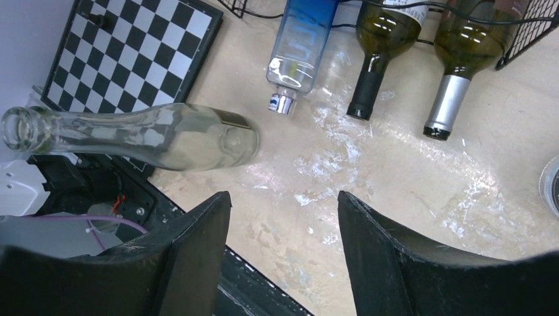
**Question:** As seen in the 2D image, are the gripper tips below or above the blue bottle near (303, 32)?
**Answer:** Below

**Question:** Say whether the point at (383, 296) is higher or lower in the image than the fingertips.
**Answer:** Lower

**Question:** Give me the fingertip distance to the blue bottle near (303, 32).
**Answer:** 28.4 centimeters

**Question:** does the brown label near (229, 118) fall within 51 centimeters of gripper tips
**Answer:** Yes

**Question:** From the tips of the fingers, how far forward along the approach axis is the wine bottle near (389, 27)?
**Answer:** 23.7 centimeters

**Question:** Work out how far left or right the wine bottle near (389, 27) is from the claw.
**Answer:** Right by 11.7 centimeters

